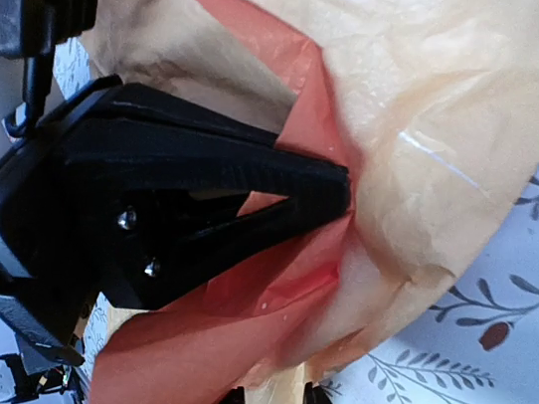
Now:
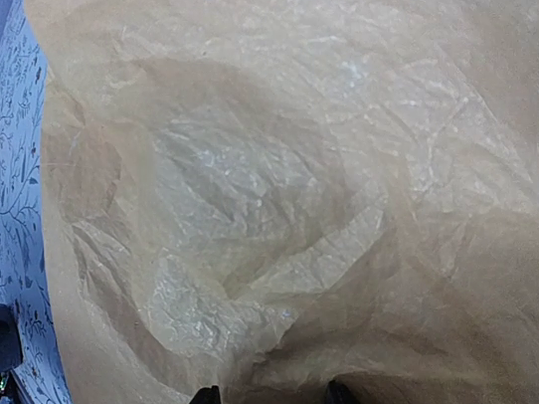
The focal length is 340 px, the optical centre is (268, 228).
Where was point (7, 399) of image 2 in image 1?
[70, 392]
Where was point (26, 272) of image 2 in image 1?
hidden
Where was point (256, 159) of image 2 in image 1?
hidden
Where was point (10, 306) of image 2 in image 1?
hidden
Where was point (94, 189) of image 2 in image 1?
hidden
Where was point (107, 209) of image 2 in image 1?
hidden
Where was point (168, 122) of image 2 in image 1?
hidden
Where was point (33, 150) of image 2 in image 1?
hidden
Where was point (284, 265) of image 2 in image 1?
hidden
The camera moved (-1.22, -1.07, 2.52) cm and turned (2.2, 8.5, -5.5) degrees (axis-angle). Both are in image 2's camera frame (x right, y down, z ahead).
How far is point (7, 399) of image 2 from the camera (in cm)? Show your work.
In image 1: (70, 392)
Lens distortion: too large to triangulate
Estimated depth ~ 38.2 cm
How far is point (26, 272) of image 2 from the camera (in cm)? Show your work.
In image 1: hidden, so can't triangulate
Estimated depth ~ 26.6 cm
